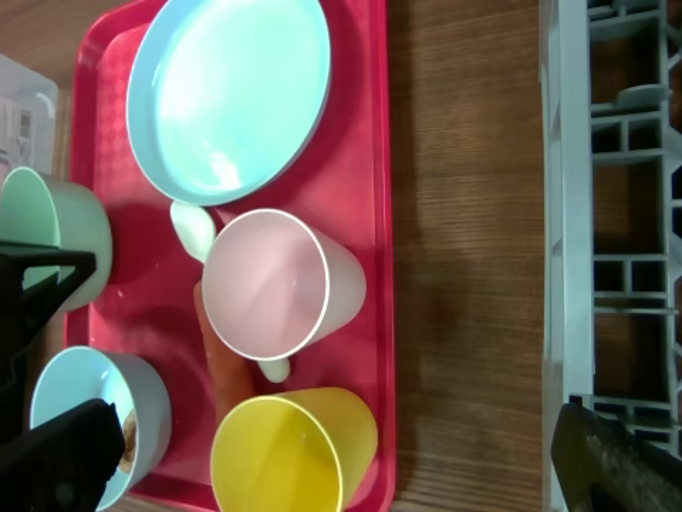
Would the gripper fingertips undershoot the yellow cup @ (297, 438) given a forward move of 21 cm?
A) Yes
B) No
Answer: B
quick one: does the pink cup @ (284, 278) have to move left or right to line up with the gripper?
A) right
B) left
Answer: A
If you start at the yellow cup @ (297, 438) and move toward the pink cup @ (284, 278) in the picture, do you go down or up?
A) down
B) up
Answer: B
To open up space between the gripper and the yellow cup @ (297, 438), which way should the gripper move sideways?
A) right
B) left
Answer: A
